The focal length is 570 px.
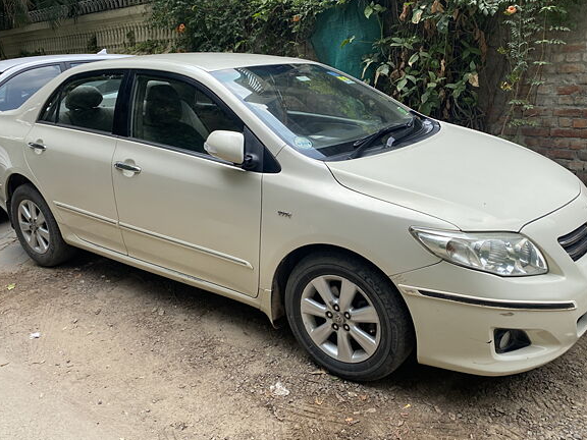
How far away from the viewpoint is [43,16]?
11.6 meters

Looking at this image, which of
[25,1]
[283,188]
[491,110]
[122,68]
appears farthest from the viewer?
[25,1]

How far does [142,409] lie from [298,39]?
16.4 feet

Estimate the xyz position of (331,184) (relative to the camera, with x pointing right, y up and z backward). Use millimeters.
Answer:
(192, 176, -2842)

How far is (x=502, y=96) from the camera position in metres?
5.44

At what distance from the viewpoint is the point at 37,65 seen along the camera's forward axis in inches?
235

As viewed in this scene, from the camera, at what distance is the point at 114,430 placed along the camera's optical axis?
109 inches

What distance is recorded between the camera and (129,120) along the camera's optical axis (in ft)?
12.2

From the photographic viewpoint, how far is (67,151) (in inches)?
159

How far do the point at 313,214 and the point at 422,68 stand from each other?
3284 mm

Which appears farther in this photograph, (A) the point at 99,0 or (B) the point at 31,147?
(A) the point at 99,0

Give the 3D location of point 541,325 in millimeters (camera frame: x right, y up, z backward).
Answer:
(1100, -467, -2500)

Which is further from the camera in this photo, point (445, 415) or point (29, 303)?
point (29, 303)

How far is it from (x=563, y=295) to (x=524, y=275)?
20 centimetres

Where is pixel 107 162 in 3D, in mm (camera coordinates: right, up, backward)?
(-1223, 379, -3747)

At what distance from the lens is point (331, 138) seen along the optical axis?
321 cm

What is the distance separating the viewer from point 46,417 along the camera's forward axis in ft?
9.45

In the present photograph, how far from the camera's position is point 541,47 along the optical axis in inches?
201

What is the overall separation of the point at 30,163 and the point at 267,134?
223 centimetres

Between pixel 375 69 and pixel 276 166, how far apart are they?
3395mm

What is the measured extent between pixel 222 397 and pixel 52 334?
141 cm

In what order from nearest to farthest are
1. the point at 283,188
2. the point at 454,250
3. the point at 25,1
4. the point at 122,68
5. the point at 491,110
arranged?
the point at 454,250
the point at 283,188
the point at 122,68
the point at 491,110
the point at 25,1

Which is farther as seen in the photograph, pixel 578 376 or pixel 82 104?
pixel 82 104
